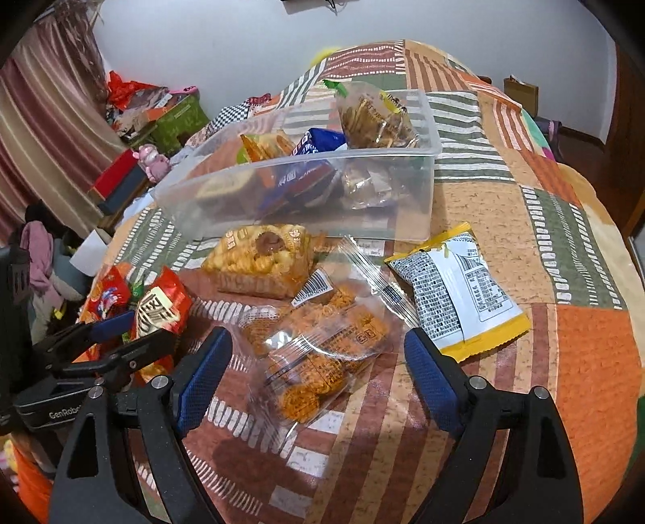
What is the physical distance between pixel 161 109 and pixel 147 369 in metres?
1.671

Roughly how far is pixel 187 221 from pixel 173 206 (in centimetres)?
2.3

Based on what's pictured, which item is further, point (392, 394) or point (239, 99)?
point (239, 99)

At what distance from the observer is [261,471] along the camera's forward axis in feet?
0.314

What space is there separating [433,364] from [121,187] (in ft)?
4.185

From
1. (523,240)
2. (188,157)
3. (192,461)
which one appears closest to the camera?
(192,461)

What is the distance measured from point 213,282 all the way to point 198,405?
125 mm

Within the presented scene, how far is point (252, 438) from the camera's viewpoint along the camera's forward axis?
11.1cm

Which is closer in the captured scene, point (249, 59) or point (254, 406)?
point (254, 406)

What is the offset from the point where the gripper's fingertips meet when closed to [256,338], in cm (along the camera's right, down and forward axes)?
(-3.3, 0.2, 0.1)

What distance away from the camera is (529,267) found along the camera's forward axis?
12.3cm

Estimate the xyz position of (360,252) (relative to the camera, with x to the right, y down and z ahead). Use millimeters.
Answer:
(32, -11, 176)

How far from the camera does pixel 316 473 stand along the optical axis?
0.090m

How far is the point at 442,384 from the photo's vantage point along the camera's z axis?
0.071 meters

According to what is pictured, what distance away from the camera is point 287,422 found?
113mm

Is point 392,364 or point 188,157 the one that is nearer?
point 392,364

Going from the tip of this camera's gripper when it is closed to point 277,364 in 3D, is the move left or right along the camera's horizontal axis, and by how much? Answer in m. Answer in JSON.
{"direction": "left", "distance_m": 0.020}

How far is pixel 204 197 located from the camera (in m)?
0.188

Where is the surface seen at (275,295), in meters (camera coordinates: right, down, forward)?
(-0.026, 0.018, 0.162)

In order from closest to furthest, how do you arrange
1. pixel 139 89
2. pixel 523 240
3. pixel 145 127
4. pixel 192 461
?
1. pixel 192 461
2. pixel 523 240
3. pixel 145 127
4. pixel 139 89

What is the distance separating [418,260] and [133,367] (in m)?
0.180

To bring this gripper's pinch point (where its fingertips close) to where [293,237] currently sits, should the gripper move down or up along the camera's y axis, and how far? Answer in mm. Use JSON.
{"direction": "up", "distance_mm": 56}

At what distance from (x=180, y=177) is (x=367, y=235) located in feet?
0.676

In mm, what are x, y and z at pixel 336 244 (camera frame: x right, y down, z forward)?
(16, -18, 187)

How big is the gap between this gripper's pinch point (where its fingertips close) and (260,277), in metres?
0.052

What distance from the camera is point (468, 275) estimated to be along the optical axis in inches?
4.57

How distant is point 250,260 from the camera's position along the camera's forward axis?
158 millimetres
